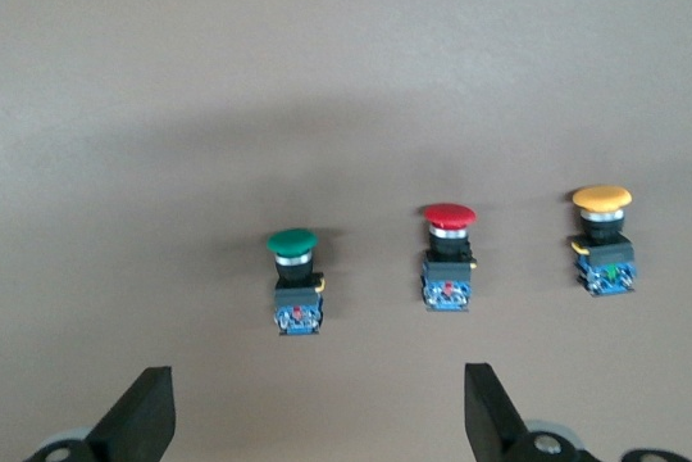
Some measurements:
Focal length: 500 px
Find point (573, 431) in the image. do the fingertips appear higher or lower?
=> higher
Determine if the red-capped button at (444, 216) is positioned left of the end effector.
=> no
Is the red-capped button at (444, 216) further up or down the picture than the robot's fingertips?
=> up
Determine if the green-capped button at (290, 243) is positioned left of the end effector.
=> yes
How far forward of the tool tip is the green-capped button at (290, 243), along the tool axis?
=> 8.3in
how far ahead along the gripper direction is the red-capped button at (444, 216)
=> 8.0in
